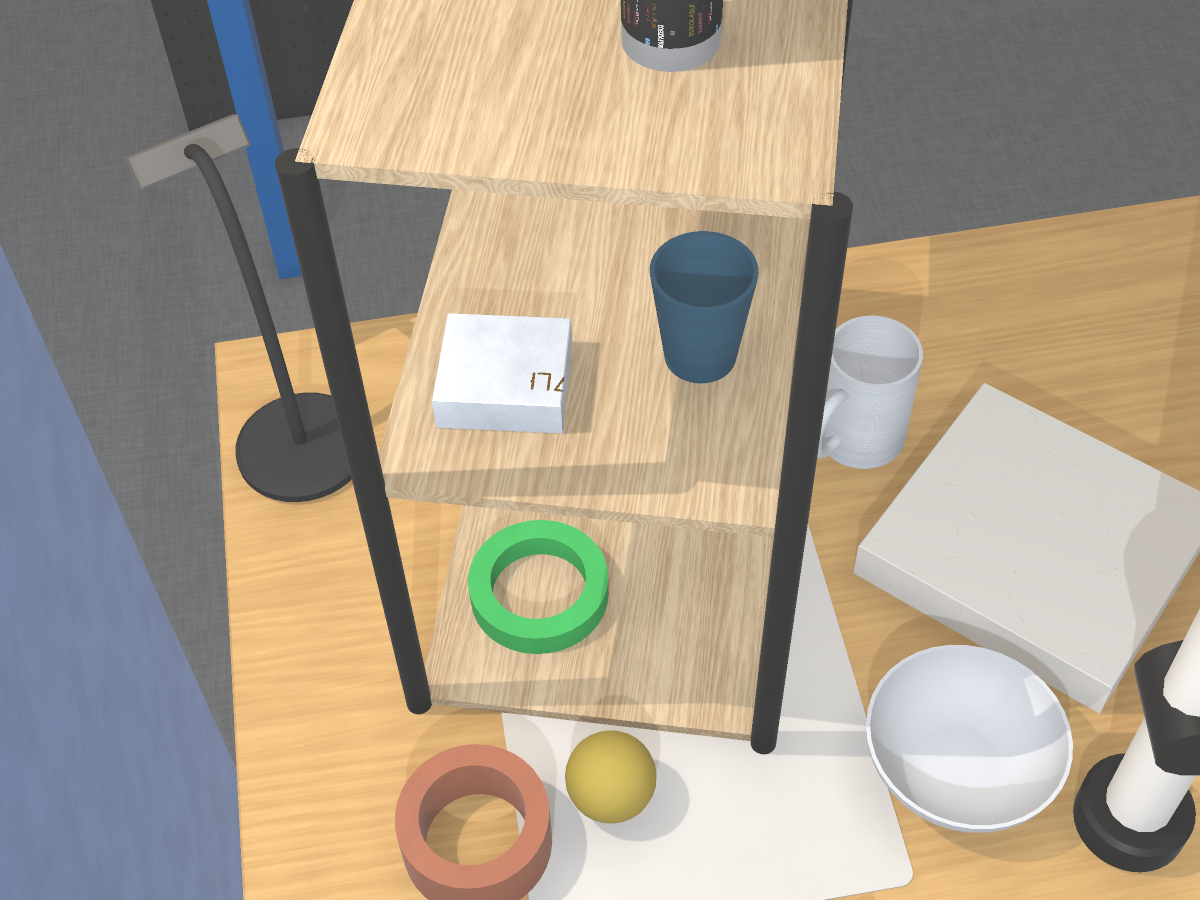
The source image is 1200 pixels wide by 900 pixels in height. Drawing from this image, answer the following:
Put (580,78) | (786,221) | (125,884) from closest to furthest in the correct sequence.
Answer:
1. (580,78)
2. (786,221)
3. (125,884)

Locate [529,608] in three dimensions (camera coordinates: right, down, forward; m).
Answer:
(-0.056, 0.127, 1.290)

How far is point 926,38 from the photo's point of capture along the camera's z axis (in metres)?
3.186

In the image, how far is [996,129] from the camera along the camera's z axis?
3022 mm

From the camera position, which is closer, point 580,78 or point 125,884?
point 580,78

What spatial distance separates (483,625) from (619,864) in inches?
8.59

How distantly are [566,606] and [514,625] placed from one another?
0.056m

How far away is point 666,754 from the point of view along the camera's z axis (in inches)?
48.09

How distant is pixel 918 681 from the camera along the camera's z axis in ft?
4.026

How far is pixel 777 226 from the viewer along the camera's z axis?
1.156 m

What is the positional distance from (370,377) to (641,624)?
1.183ft

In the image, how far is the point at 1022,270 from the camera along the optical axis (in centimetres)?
151.7

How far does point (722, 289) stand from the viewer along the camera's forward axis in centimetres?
106.4

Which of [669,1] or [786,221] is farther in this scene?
[786,221]

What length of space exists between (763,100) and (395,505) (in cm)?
64.3

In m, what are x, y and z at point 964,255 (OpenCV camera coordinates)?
(0.346, -0.185, 1.530)

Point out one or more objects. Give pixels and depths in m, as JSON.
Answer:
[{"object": "cup", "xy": [702, 283], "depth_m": 1.066}, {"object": "mug", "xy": [867, 409], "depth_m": 1.317}]

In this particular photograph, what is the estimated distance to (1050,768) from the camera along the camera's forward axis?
3.872ft
